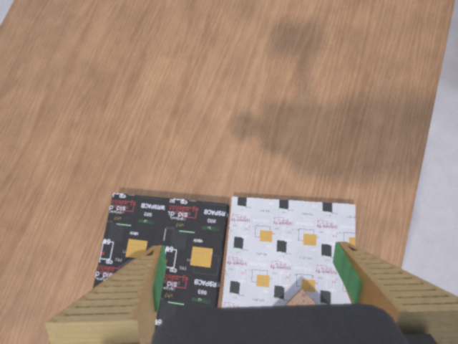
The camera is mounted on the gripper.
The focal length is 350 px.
Determine the axial distance between the fingertips and the book near [182, 240]. [metres] Digits only.
Answer:
0.235
What's the horizontal offset of the book near [285, 251] from the tool tip in this view? [metres]
Answer:
0.066 right
Question for the scene: gripper goes 0.088m ahead in its facing direction — is the book near [285, 251] still beyond it? Write 1 for yes and 0 for no.
Answer:
1
How much approach distance remains between the fingertips and the spot at pixel [334, 227]? [metres] Digits only.
Answer:
0.218
How far does the camera sit from the spot at pixel [335, 78]? [metres] Digits only.
Answer:
0.473
Check whether the spot at pixel [252, 302] sits less than 0.2m away from the jaw tips. Write 1 for yes and 0 for no.
Answer:
0
